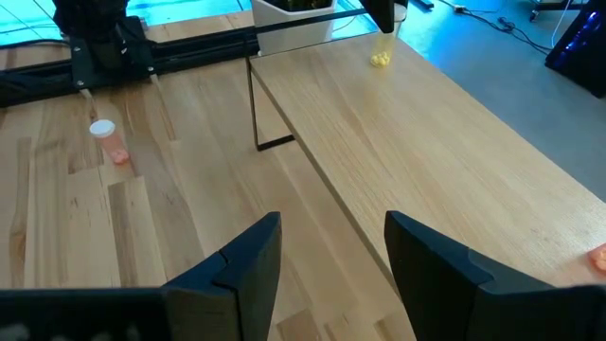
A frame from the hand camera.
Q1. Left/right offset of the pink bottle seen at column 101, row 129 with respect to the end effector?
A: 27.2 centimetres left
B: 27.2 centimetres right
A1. A

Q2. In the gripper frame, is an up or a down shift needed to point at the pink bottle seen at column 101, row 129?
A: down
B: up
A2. A

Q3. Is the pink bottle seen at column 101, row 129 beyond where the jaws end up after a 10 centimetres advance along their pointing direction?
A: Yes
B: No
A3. A

